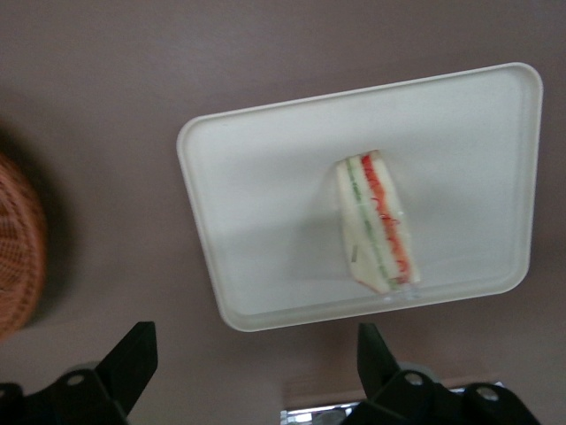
The point at (256, 104) is how far from the camera (cm)? Reply in plain English. The depth of the point at (256, 104) is 35 centimeters.
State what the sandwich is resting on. a white tray
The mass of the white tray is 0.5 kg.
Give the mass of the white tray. 0.5 kg
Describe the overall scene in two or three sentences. A wrapped, wedge-shaped sandwich with red and green filling lies on a white rectangular tray on a brownish-grey surface. Part of a reddish-brown woven item shows at the left edge. Two black gripper fingers reach in from the bottom, with a shiny, partly hidden object near the right one.
Checking: how far is the point at (455, 65) from my camera right now (cm)? Reply in plain English. Relative to the camera, the point at (455, 65) sits at a depth of 34 centimeters.
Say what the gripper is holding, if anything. It doesn't appear to be holding anything.
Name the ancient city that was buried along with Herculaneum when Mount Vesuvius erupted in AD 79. Pompeii
Could you work out the distance between the point at (477, 309) and the point at (253, 280) (cm)? Reply in plain English. As the crow flies, the point at (477, 309) to the point at (253, 280) is 29 centimeters.
